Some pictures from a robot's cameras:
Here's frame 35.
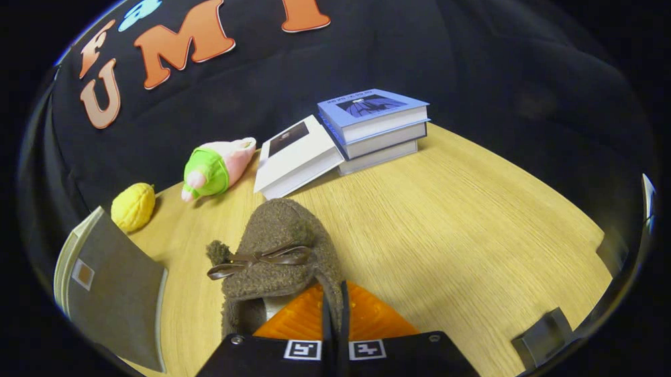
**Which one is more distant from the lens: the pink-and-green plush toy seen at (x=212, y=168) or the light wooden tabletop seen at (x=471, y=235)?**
The pink-and-green plush toy sits farther back.

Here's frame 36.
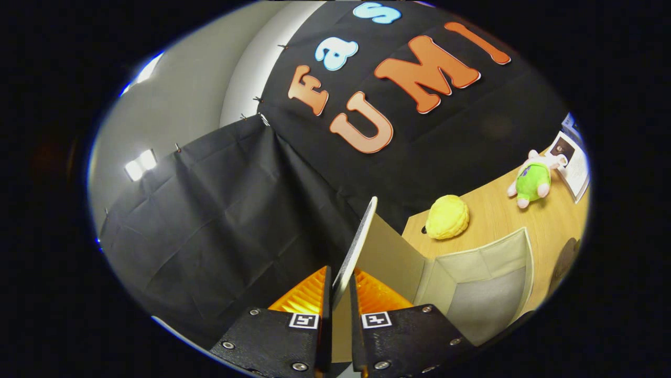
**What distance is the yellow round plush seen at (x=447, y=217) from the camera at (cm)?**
Depth: 44.7 centimetres.

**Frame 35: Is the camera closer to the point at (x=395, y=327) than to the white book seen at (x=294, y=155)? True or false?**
True.

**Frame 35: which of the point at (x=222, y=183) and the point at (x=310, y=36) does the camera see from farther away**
It's the point at (x=310, y=36).

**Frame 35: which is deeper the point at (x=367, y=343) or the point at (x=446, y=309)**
The point at (x=446, y=309) is farther.

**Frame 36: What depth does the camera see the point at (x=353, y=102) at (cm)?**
Estimated at 69.3 centimetres.

